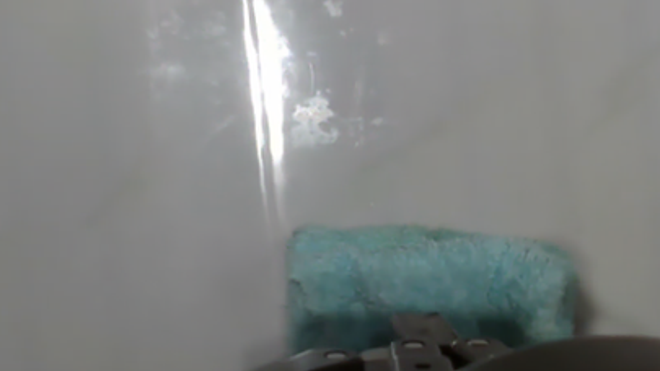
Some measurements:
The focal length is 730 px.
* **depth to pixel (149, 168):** 36.4 cm
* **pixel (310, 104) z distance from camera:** 36.9 cm
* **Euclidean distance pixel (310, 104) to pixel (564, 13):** 13.6 cm
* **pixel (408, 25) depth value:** 37.2 cm
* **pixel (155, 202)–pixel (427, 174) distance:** 13.7 cm
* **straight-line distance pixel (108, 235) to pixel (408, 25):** 18.4 cm
